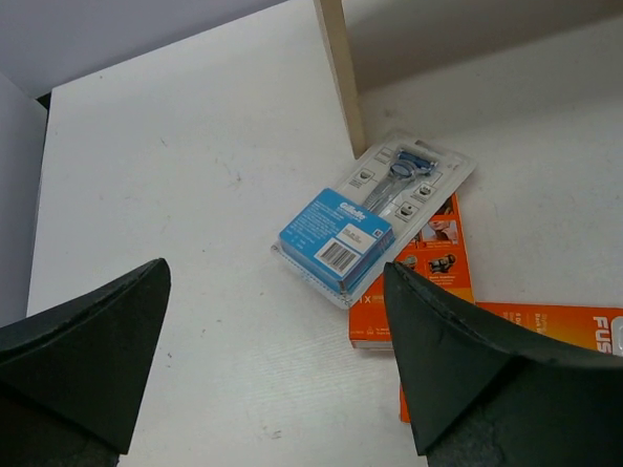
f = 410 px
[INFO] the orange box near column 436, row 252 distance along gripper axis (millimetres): 123
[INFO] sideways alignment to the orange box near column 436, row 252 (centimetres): right: 13
